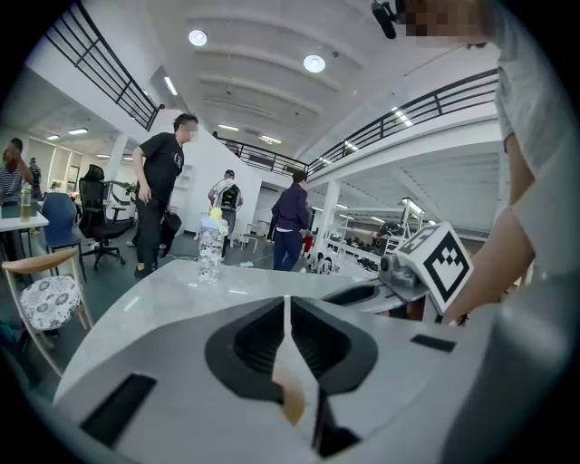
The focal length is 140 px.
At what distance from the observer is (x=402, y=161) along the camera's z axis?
170.1 centimetres

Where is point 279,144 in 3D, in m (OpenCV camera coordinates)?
(-0.609, -5.573, 7.968)

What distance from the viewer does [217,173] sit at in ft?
11.174

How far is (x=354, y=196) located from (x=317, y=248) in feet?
9.091

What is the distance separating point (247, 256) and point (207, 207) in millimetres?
1883

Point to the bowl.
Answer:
(290, 401)

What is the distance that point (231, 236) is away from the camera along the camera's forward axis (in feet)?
11.289

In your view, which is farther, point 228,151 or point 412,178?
point 228,151

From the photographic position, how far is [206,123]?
5646mm

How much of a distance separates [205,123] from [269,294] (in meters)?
9.073

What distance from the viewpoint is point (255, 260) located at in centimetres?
289.2

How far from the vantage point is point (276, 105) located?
193.89 inches

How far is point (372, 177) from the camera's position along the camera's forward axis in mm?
3158

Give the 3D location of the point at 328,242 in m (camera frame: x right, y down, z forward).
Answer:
(1.031, 0.312, 3.472)

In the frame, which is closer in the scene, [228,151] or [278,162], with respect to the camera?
[228,151]

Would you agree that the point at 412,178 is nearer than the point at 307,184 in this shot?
Yes

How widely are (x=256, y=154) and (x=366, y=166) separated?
15.878 ft

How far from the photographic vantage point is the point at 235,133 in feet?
22.817
